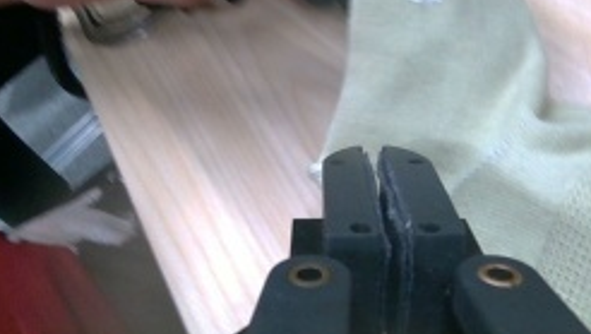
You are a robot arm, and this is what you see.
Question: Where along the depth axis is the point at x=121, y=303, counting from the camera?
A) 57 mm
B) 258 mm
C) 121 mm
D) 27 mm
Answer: B) 258 mm

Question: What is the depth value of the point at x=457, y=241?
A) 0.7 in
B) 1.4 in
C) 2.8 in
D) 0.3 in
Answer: C) 2.8 in

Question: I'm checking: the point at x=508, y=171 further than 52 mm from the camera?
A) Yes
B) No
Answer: A) Yes

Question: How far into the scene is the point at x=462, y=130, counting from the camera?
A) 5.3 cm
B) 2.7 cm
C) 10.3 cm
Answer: C) 10.3 cm

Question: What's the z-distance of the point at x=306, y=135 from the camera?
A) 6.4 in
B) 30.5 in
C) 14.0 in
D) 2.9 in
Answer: A) 6.4 in

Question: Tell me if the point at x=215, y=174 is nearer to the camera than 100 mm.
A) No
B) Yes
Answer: A) No

